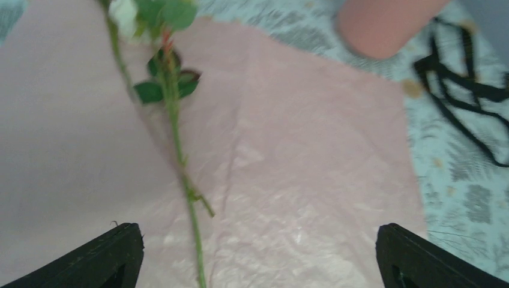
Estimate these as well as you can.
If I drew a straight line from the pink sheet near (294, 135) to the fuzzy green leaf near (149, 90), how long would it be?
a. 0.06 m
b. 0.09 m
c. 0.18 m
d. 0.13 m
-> c.
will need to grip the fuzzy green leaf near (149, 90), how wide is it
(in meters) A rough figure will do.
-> 0.03 m.
